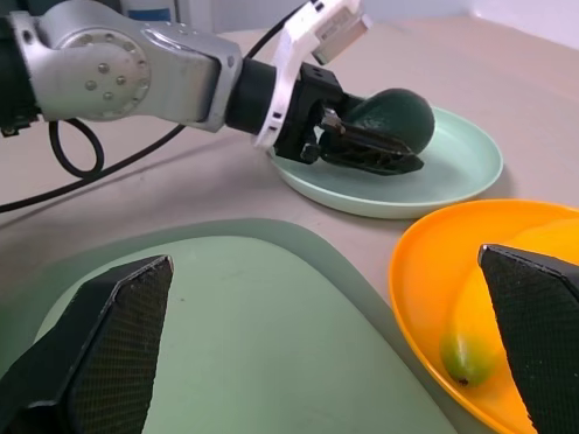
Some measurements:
the point at (x=399, y=343) distance from lens	0.231m.
distance from camera to the point at (x=107, y=93)	0.263m.
the point at (x=486, y=236) depth from viewpoint	0.291m.
the point at (x=195, y=120) distance to camera	0.306m.
depth at the point at (x=485, y=372)	0.209m.
